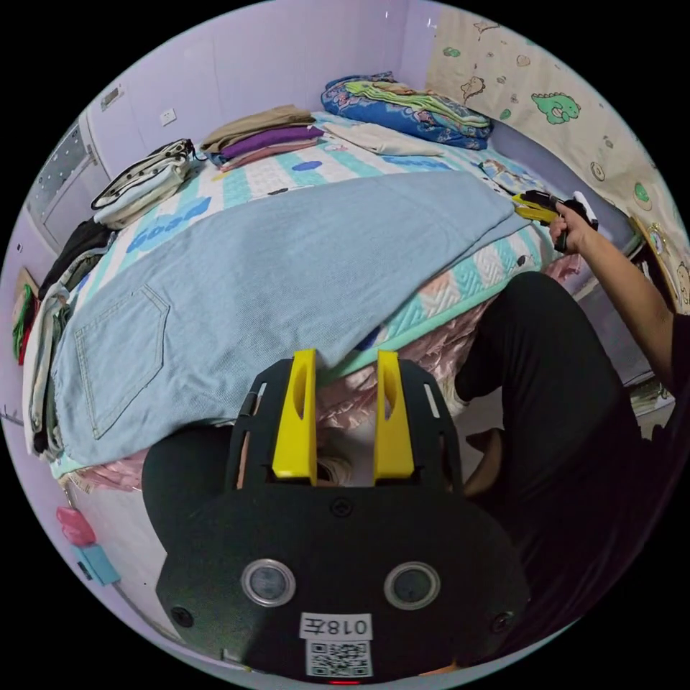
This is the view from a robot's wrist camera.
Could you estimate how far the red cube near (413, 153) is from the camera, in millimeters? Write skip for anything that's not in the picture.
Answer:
skip
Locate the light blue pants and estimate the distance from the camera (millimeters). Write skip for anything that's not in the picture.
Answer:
(287, 265), 232mm
